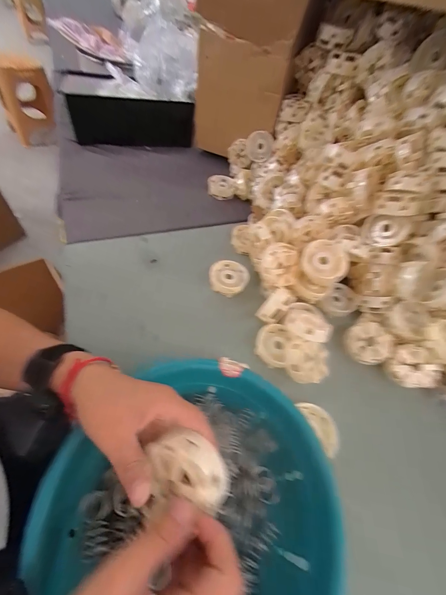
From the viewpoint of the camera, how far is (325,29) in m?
0.44

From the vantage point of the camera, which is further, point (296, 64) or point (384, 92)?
point (296, 64)

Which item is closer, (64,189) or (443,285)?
(443,285)

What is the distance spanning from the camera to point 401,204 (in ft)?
1.32

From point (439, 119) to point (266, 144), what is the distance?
337 millimetres

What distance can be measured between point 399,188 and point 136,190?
1.761ft

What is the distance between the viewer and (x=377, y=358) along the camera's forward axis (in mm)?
407

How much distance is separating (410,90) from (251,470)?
24.09 inches

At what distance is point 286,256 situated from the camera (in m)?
0.41

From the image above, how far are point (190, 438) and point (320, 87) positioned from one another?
659mm

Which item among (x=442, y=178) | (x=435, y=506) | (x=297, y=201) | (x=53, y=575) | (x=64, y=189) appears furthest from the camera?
(x=64, y=189)

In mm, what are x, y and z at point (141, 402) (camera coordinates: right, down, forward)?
(-67, 87, 213)

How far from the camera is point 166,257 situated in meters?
0.52

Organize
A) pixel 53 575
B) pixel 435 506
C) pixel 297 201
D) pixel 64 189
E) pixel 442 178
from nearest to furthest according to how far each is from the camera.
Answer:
pixel 53 575 < pixel 435 506 < pixel 442 178 < pixel 297 201 < pixel 64 189

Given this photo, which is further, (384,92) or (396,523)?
(384,92)

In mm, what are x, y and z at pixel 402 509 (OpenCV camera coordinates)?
(262, 308, 375)

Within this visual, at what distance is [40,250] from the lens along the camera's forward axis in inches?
58.54

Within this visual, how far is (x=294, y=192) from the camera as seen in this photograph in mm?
529

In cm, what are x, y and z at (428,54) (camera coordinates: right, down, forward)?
(35.8, -42.2, 44.8)

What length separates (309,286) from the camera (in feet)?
1.46

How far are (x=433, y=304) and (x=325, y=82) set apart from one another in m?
0.48

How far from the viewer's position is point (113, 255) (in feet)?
1.65

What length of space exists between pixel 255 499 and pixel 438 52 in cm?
74.8
